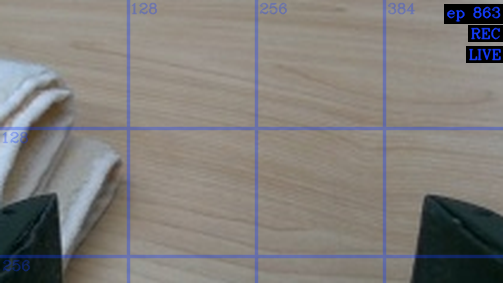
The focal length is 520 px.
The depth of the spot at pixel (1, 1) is 0.324 m.
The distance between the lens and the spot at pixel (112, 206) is 0.202 m.
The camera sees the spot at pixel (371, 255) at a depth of 0.184 m.
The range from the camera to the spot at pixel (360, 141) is 0.225 m.
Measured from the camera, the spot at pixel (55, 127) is 0.181 m away.
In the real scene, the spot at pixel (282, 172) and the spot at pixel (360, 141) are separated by 0.037 m, point to point.
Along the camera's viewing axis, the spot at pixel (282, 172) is 0.214 m out.
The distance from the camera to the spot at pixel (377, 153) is 0.221 m.
